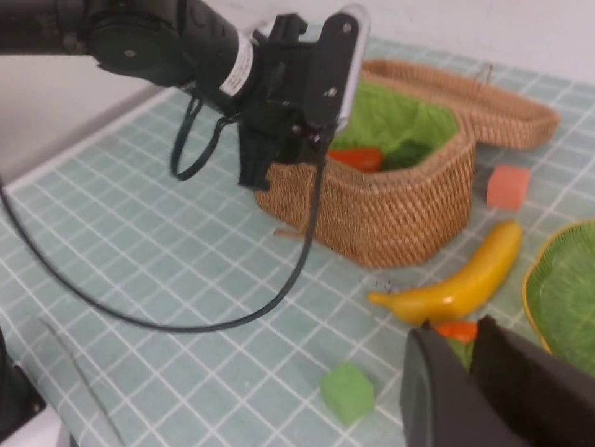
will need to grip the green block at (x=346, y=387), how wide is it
Somewhere near 0.045 metres.
